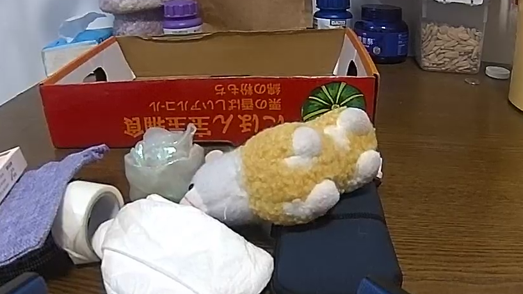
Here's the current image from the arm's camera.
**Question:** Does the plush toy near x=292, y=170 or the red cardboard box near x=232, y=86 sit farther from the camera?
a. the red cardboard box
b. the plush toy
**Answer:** a

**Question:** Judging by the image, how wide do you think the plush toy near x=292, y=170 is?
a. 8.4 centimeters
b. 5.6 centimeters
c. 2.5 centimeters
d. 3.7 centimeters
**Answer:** b

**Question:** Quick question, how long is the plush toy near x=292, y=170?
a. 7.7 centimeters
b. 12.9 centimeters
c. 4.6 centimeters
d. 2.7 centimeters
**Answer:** b

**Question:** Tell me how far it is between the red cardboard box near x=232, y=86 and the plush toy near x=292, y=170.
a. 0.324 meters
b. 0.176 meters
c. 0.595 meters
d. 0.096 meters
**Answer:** b

